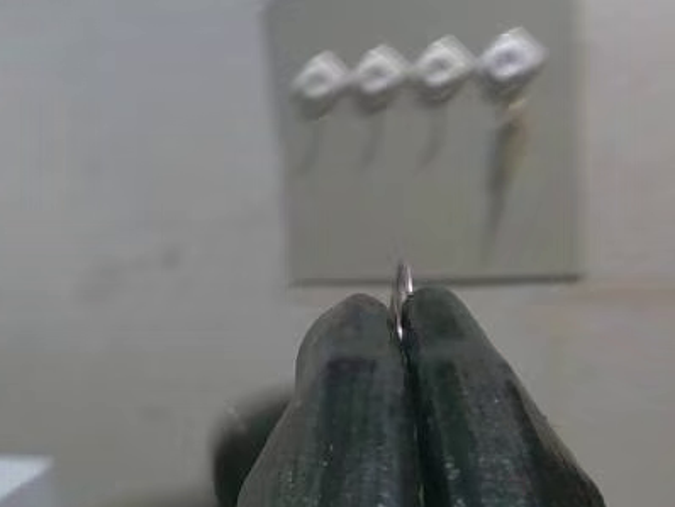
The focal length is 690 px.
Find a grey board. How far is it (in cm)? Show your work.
Position in the image: (429, 141)
Edge pixels: (276, 122), (578, 112)
Span in the image = √((578 − 276)² + (122 − 112)²) = 302 px
Physical span ≈ 29.3 cm
Depth = focal length × physical span ÷ span in the image = 690 × 29.3 ÷ 302 = 66.9 cm
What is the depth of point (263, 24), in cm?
70.3
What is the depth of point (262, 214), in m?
0.742
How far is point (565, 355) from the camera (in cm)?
66.0
